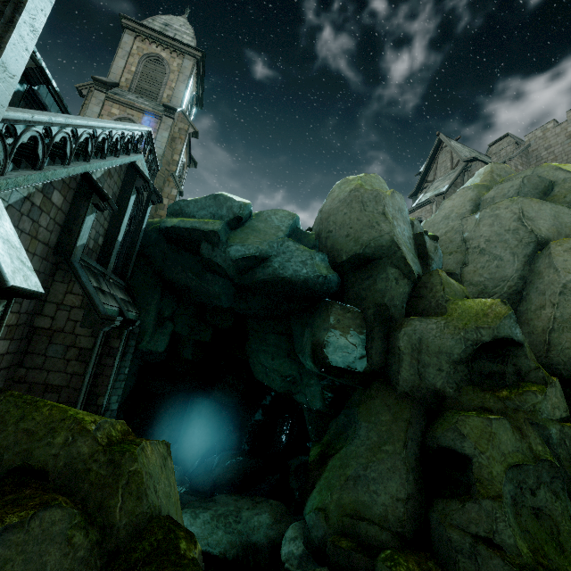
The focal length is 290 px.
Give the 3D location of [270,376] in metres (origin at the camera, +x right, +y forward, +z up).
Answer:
(-0.85, 16.52, -5.24)

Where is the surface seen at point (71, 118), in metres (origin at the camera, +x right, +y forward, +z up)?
(-4.90, 6.55, 3.84)

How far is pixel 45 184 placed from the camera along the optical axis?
6449mm

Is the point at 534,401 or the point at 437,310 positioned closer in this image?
the point at 534,401

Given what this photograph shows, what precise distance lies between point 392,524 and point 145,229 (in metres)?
16.6

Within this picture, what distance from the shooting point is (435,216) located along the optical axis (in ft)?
60.2

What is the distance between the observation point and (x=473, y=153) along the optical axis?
3250 cm

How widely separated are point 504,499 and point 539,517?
4.60 feet

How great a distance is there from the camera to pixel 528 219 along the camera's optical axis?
41.6 feet

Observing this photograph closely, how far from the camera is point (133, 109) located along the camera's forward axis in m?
18.6

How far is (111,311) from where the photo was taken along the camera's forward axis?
9492mm

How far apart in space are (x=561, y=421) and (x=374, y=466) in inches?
243

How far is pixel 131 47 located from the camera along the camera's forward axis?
20031mm

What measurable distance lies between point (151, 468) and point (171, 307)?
39.1 ft

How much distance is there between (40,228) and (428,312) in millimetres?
12854

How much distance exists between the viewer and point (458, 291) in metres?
12.1

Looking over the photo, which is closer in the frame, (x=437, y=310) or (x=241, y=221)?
(x=437, y=310)

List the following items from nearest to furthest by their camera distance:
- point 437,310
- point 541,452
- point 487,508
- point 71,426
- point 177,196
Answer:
1. point 71,426
2. point 487,508
3. point 541,452
4. point 437,310
5. point 177,196

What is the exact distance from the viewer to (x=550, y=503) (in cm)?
780

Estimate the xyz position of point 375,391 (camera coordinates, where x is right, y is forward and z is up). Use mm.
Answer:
(3506, 11164, -4134)

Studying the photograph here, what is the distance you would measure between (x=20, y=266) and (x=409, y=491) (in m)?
11.0

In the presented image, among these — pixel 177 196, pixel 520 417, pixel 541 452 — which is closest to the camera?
pixel 541 452

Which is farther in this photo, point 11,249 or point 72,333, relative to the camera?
point 72,333
